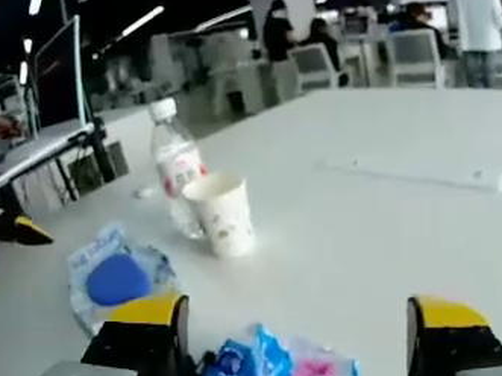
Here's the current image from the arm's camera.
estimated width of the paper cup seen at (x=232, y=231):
5.5 centimetres
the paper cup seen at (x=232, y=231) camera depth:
33.0 centimetres
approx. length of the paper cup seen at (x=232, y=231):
10.0 centimetres
